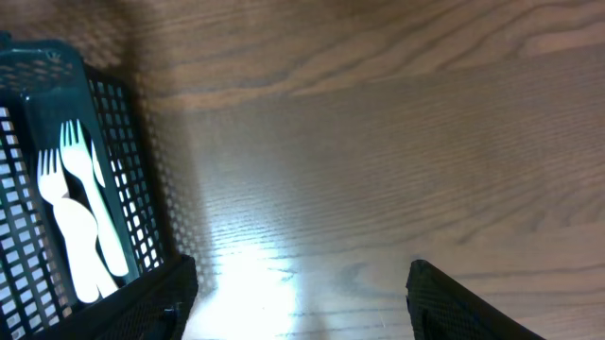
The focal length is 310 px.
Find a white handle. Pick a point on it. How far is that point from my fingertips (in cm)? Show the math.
Where the fingertips would meet: at (299, 281), depth ≈ 9.5 cm
White handle: at (108, 235), depth ≈ 29.8 cm
Forward = object depth - fingertip depth = 29.8 - 9.5 = 20.3 cm
Right of the fingertips ≈ -18.8 cm
Down from the fingertips ≈ 3.1 cm
Total distance = √(forward² + right² + down²) = √(20.3² + (-18.8)² + 3.1²) = 27.8 cm
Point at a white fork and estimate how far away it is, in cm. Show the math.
Pixel: (74, 152)
Edges: (65, 123), (116, 275)
Size in pixels = √((116 - 65)² + (275 - 123)²) = 160 px
Real size ≈ 15.5 cm
Depth = focal length × real size / size in pixels = 310 × 15.5 / 160 = 30.0 cm
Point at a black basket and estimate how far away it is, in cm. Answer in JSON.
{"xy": [55, 91], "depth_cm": 28.3}
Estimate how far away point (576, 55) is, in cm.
29.1
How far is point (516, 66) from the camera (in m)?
0.292
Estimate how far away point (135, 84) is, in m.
0.290
